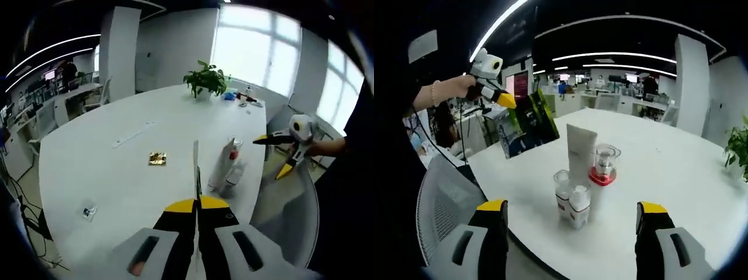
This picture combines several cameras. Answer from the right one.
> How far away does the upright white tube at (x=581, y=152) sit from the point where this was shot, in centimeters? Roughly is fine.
Somewhere near 20 centimetres.
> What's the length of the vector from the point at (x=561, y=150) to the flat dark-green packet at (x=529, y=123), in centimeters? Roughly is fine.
Best guess: 26 centimetres.
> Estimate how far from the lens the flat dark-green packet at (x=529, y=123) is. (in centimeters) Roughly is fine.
26 centimetres or so.
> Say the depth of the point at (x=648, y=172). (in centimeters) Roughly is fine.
Somewhere near 35 centimetres.
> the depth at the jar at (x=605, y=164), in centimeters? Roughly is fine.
It's roughly 17 centimetres from the lens.
